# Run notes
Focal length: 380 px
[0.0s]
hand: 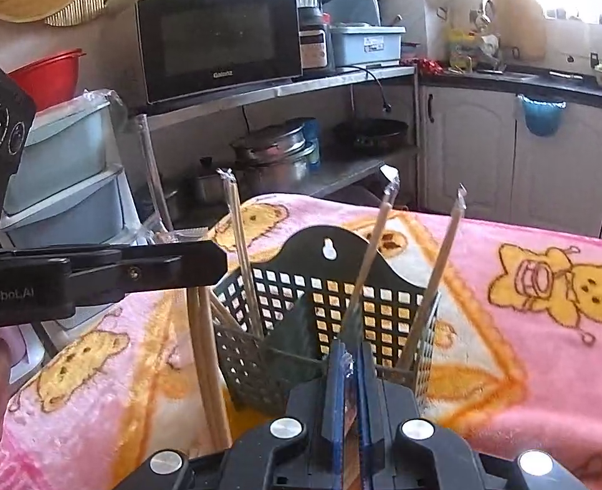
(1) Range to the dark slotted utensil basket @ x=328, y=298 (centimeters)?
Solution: 31.5
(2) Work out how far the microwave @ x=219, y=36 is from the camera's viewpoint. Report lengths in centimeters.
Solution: 79.3
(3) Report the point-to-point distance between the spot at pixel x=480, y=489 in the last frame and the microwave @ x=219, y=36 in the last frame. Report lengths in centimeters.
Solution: 94.1
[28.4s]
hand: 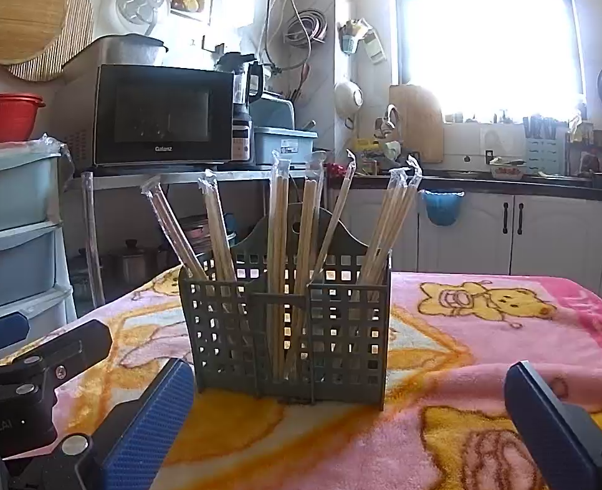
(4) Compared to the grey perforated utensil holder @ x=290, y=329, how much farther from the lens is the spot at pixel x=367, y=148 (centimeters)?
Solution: 180.8
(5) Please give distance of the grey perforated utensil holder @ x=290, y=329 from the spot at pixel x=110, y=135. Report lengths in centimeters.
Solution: 77.7
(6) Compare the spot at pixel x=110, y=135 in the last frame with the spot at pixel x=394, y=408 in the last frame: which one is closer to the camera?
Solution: spot at pixel x=394, y=408 in the last frame
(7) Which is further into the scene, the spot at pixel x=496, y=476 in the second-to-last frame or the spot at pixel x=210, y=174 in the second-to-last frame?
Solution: spot at pixel x=210, y=174 in the second-to-last frame
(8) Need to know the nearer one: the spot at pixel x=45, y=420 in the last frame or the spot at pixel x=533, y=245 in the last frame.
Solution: spot at pixel x=45, y=420 in the last frame
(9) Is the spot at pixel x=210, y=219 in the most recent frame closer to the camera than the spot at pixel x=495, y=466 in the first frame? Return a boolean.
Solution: false
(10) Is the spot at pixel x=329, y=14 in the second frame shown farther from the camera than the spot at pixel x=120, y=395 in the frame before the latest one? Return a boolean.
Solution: true
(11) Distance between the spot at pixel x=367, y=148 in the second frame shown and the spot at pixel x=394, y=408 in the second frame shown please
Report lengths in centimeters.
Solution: 197.9
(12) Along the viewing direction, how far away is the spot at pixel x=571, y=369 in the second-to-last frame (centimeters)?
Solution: 29.7
